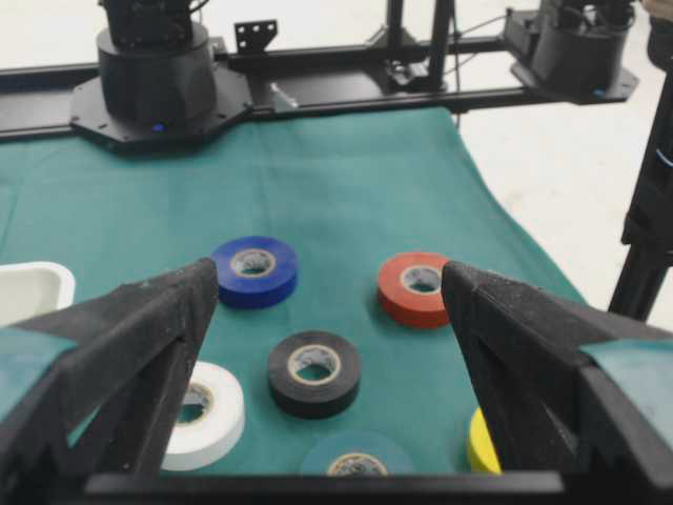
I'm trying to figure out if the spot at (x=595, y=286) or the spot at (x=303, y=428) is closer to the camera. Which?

The spot at (x=303, y=428).

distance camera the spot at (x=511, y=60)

Around 1015 millimeters.

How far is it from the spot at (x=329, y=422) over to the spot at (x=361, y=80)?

Around 565 millimeters.

